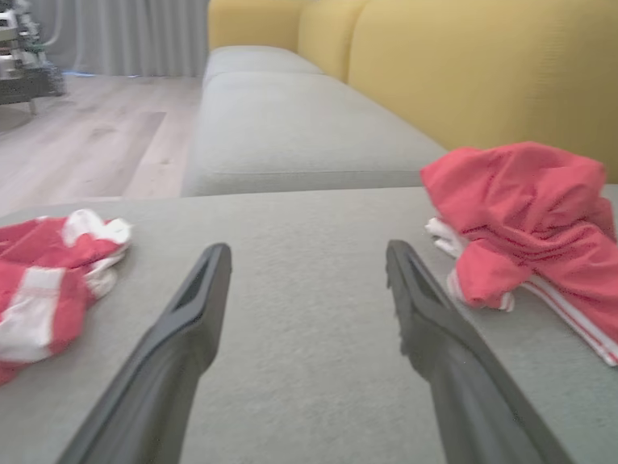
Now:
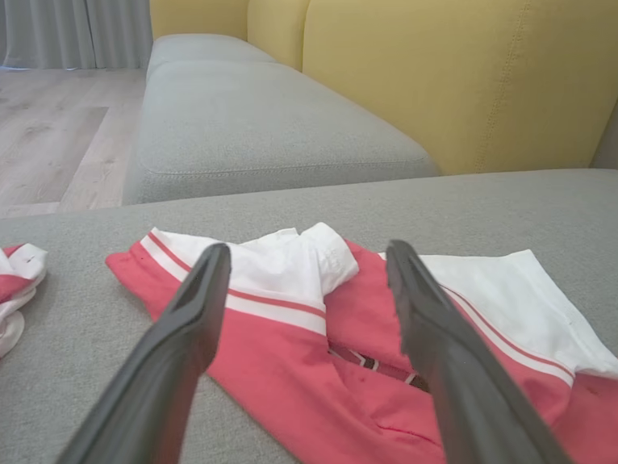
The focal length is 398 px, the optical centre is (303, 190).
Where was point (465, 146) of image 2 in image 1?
hidden
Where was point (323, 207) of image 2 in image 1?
[355, 206]
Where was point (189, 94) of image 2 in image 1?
[241, 103]
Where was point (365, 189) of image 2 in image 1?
[395, 192]
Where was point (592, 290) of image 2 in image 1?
hidden
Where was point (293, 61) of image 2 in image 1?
[339, 73]
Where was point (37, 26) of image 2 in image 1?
[105, 36]
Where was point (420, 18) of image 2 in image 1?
[460, 36]
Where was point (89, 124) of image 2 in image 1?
[148, 127]
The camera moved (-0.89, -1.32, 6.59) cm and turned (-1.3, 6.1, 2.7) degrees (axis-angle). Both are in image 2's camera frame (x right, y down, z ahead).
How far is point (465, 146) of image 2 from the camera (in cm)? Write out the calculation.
In image 1: hidden, so can't triangulate
Depth by eye ≈ 72.1 cm
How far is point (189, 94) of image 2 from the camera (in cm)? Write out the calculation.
In image 1: (241, 103)
Lens distortion: small
Corrected for the turn = (241, 103) rotated by (1.3, -6.1, -2.7) degrees = (192, 95)
Parallax in x = 192 - 189 = 3 px, too small to triangulate
Depth by eye ≈ 94.2 cm
